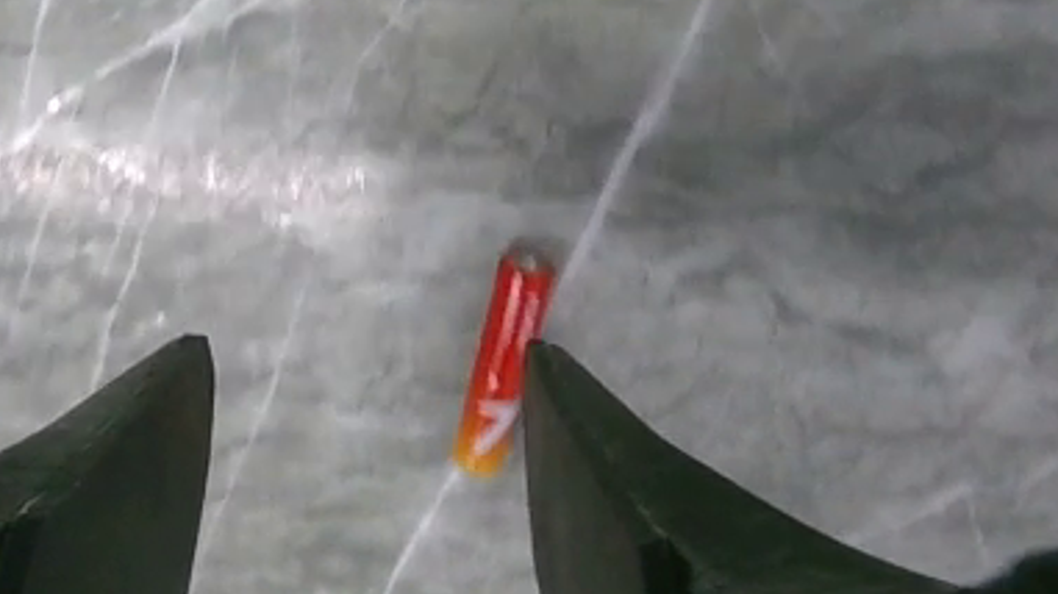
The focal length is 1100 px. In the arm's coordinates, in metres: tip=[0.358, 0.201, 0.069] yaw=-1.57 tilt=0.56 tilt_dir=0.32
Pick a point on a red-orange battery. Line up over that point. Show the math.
Red-orange battery: pixel (526, 273)
Going straight down, the gripper lands at: (430, 230)
Offset right in the image ~ 0.018 m
Offset up in the image ~ -0.005 m
Image right, in the arm's axes = (cos(yaw), sin(yaw)) = (cos(-1.57), sin(-1.57)) = (0.001, -1.000)
Image up, in the arm's axes = (-sin(yaw), cos(yaw)) = (1.000, 0.001)
Move = offset right * image right + offset up * image up = 0.018 * (0.001, -1.000) + (-0.005) * (1.000, 0.001) = (-0.005, -0.018) m
Target = tip + move = (0.358, 0.201) + (-0.005, -0.018) = (0.353, 0.183) m
Distance to move = sqrt((-0.005)**2 + (-0.018)**2) = 0.019 m
Lined up to begin with (within 0.02 m)? 0.019 < 0.02, so yes
